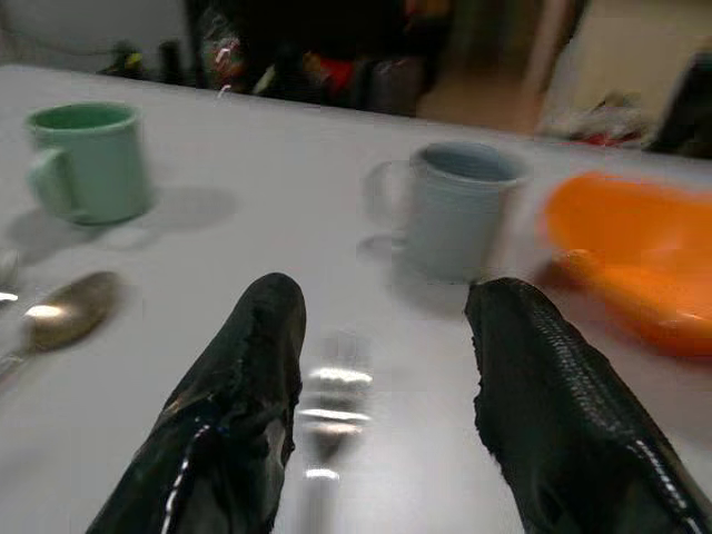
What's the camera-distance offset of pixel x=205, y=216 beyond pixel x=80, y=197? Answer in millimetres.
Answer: 57
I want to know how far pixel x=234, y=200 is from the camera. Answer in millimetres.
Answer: 421
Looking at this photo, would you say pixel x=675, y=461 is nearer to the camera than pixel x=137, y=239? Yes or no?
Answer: yes
